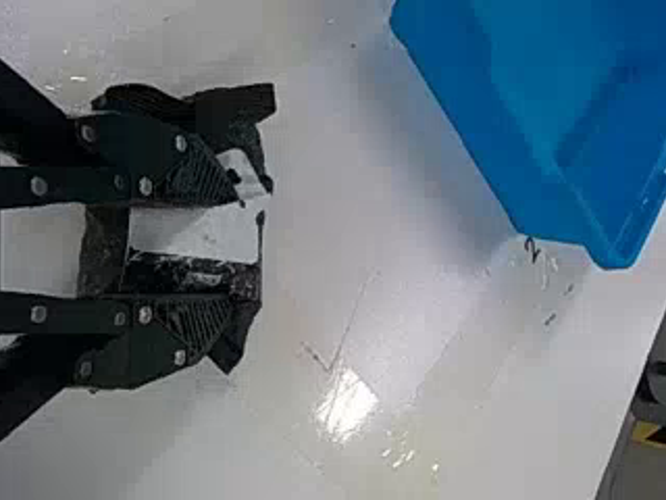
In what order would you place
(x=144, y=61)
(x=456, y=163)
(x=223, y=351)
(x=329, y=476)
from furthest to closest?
1. (x=456, y=163)
2. (x=329, y=476)
3. (x=144, y=61)
4. (x=223, y=351)

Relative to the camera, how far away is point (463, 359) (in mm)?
279

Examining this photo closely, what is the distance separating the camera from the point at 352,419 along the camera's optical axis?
0.779ft

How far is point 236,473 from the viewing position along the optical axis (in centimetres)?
20.7

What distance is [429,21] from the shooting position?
0.24 meters

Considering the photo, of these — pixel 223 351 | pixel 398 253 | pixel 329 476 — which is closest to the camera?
pixel 223 351

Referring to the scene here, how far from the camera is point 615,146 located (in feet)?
1.14

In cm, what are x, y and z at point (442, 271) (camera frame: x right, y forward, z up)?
(6.8, 27.6, -1.4)

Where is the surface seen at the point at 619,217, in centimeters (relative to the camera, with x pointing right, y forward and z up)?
(19.6, 29.1, 2.2)

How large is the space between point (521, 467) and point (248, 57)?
30.7cm

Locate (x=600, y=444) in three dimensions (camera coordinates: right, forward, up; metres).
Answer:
(0.219, 0.349, -0.160)

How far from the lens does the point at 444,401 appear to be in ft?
0.88

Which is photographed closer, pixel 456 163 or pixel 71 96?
pixel 71 96

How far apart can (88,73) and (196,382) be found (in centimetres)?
13.5

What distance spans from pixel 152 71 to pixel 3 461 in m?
0.16

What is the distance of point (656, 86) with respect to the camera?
14.72 inches

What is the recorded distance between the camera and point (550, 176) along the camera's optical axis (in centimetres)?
25.1

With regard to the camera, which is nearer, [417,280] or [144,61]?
[144,61]

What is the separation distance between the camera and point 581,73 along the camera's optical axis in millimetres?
381

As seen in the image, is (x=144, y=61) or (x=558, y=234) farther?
(x=558, y=234)

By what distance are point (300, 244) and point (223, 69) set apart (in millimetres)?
91

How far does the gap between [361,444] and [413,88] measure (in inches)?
8.23

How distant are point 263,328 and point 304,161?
0.09 metres
